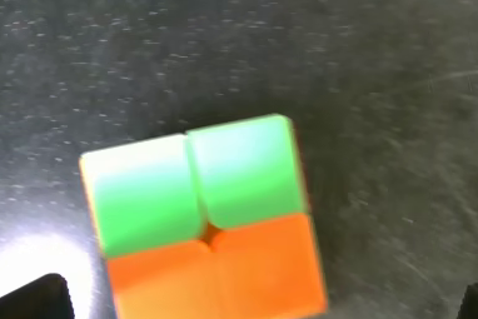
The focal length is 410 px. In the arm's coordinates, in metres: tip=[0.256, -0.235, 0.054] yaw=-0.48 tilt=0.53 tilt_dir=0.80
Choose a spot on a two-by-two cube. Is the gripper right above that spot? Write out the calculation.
Two-by-two cube: at (207, 233)
Where the gripper would land: (266, 286)
Offset right in the picture ≈ -0.015 m
Offset up in the picture ≈ 0.013 m
Picture right, in the arm's axes = (cos(yaw), sin(yaw)) = (cos(-0.48), sin(-0.48)) = (0.887, -0.462)
Picture up, in the arm's axes = (-sin(yaw), cos(yaw)) = (0.462, 0.887)
Move = offset right × picture right + offset up × picture up = -0.015 × (0.887, -0.462) + 0.013 × (0.462, 0.887) = (-0.007, 0.018) m
Target = tip + move = (0.256, -0.235) + (-0.007, 0.018) = (0.249, -0.217) m
Distance to move = √((-0.007)² + 0.018²) = 0.019 m
Lined up (within 0.02 m)? 0.019 < 0.02, so yes
